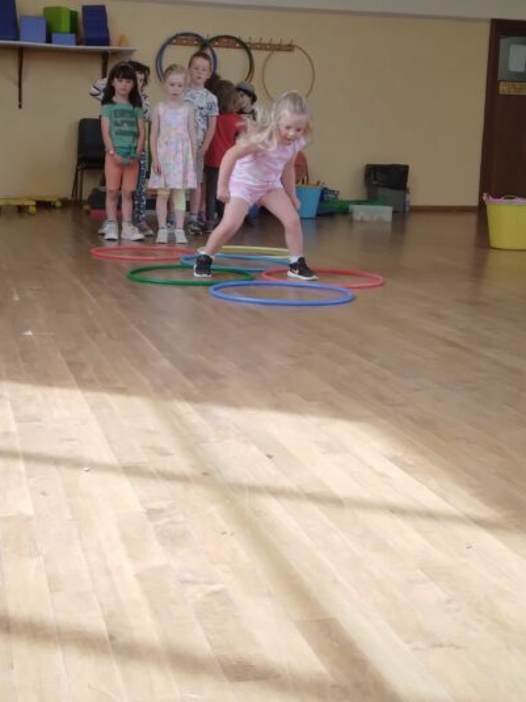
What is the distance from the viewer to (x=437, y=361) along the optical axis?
3.34m

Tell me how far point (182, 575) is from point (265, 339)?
1.99 metres

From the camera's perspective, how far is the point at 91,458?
7.30 ft

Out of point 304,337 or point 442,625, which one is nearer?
point 442,625

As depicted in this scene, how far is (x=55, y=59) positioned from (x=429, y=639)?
8.70 metres

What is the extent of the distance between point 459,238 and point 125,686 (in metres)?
6.75

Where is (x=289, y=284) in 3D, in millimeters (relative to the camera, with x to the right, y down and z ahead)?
(130, -340, 4869)

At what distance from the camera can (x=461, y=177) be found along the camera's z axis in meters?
10.9

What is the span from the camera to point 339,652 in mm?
1458

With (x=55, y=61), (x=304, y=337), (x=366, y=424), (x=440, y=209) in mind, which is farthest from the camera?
(x=440, y=209)

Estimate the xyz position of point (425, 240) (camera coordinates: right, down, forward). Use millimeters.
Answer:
(1251, -857, 7501)

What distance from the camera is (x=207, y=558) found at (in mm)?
1747

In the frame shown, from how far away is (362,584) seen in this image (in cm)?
168

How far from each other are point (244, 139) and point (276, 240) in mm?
2393

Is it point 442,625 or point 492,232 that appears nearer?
point 442,625

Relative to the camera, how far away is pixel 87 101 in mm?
9406

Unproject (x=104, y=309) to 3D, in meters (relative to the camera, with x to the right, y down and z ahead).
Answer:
(-0.67, -0.18, 4.04)

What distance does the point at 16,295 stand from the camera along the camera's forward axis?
14.0 feet

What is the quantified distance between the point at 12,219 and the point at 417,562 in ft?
22.0

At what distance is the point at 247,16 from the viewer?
9739mm

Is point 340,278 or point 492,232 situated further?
point 492,232

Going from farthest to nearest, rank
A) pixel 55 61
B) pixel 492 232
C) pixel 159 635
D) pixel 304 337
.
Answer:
pixel 55 61
pixel 492 232
pixel 304 337
pixel 159 635

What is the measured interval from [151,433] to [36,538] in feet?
2.17
